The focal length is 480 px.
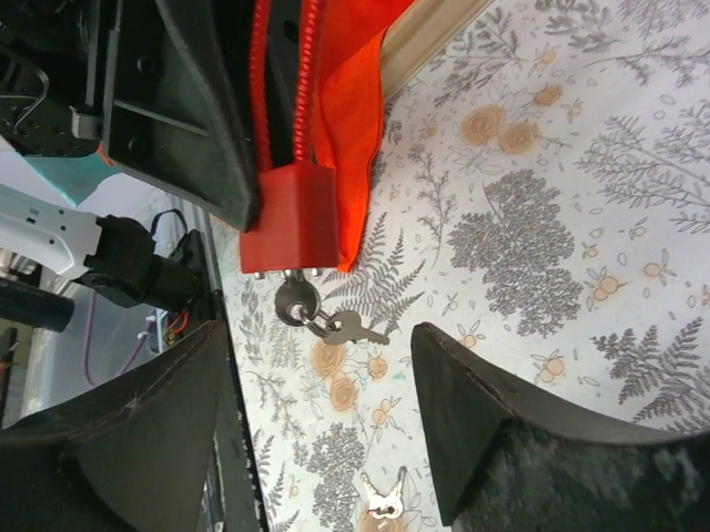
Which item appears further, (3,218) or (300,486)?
(3,218)

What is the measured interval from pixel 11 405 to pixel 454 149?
1146 millimetres

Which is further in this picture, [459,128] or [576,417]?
[459,128]

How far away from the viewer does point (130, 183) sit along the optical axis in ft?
2.645

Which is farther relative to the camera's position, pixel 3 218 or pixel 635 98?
pixel 3 218

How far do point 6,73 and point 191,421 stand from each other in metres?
0.271

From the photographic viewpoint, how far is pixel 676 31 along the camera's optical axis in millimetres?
338

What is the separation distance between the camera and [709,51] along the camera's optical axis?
32.0 centimetres

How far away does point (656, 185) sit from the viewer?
0.309 m

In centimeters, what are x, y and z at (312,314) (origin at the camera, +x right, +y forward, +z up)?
(-1.3, 14.1, -1.4)

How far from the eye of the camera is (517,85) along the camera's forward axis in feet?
1.332

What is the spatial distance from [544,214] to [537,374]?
0.113 meters

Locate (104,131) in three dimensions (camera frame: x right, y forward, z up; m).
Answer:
(-0.096, 0.177, 0.052)

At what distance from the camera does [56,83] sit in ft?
0.827

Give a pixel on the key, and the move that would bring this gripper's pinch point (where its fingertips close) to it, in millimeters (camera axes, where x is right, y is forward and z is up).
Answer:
[296,300], offset (-7, 1, 9)

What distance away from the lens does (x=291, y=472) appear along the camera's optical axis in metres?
0.405

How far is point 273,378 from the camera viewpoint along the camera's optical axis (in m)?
0.463

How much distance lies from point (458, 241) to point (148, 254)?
35.6cm
